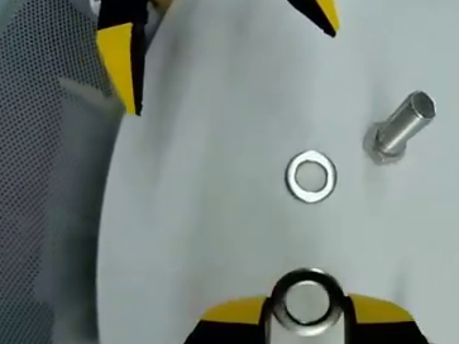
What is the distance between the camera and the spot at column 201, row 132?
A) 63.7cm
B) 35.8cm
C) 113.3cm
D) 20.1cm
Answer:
D
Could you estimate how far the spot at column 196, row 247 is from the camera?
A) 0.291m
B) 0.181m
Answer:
B
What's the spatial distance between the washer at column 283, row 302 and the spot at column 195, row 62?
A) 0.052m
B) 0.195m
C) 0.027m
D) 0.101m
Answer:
B
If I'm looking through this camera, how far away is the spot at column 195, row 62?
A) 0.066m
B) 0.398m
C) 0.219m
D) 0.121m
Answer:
C
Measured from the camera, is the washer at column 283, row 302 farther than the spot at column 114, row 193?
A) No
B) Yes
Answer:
A
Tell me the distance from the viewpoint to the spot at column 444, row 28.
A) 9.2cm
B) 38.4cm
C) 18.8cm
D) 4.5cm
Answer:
C
